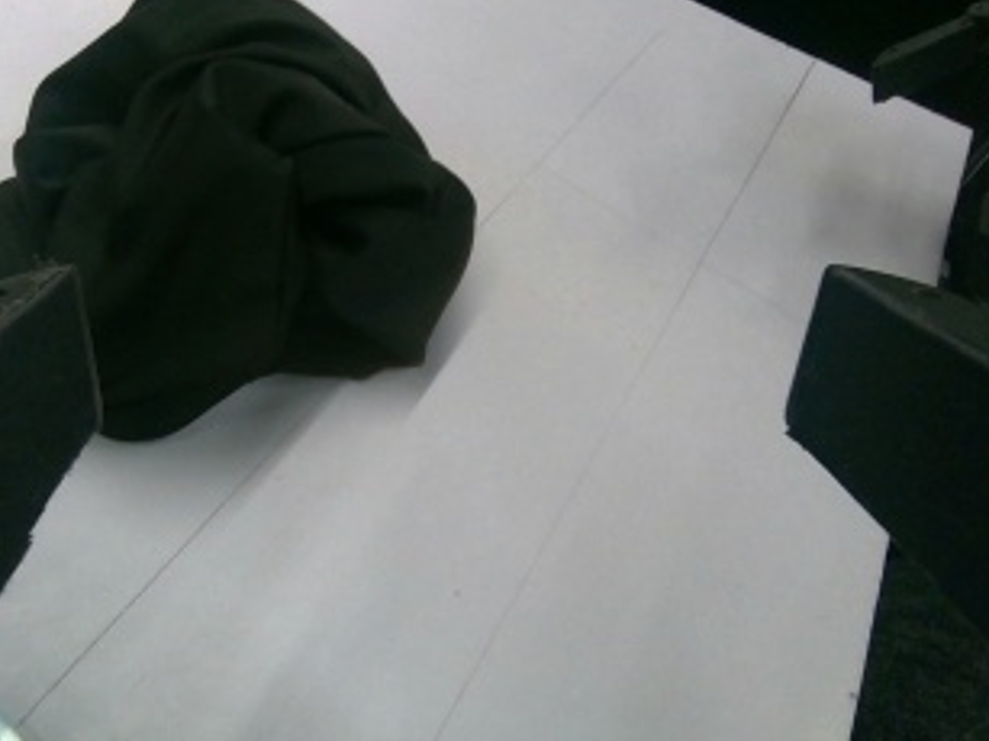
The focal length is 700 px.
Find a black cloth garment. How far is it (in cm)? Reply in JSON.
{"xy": [246, 201], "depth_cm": 19.5}
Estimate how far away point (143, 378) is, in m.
0.205
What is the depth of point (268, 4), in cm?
26.4
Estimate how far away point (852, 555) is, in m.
0.259
